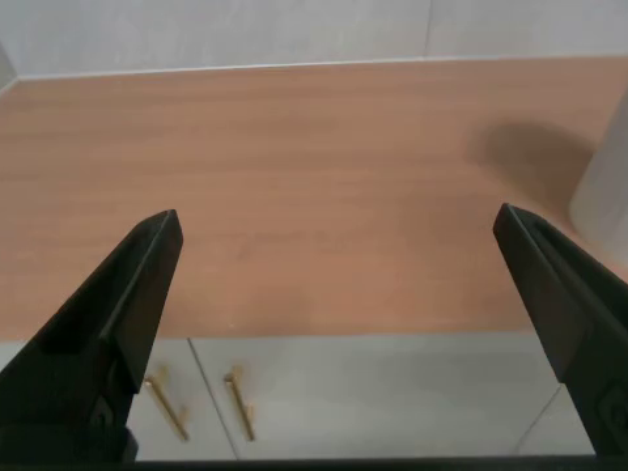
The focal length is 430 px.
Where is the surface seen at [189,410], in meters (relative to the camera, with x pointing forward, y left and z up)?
(0.468, 0.139, -0.195)

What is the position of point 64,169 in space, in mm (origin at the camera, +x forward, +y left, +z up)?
(550, 328, 87)

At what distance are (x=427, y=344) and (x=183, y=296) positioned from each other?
8.64 inches

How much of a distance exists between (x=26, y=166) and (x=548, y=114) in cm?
73.1

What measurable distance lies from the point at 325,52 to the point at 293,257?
1.668 ft

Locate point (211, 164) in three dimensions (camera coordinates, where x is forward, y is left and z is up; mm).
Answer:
(543, 131, 92)

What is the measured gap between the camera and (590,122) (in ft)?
1.94

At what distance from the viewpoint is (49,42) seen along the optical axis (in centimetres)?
75.7

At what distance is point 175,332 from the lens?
0.35 m

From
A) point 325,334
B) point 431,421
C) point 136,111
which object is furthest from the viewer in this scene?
point 136,111

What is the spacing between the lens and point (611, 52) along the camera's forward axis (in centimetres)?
77.6

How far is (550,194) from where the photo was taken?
471 mm

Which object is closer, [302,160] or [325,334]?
[325,334]

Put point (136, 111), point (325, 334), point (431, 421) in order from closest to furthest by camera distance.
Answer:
point (325, 334) → point (431, 421) → point (136, 111)

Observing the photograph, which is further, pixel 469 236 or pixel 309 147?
pixel 309 147

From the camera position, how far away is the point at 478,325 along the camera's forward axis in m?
0.35

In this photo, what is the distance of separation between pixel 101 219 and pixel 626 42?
916 millimetres

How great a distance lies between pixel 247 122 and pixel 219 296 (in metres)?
0.33

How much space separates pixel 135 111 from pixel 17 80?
322mm

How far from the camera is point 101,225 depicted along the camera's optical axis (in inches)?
18.15

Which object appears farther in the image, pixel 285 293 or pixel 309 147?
pixel 309 147

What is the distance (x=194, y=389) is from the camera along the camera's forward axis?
0.43 meters

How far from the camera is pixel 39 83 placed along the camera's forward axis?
781 mm
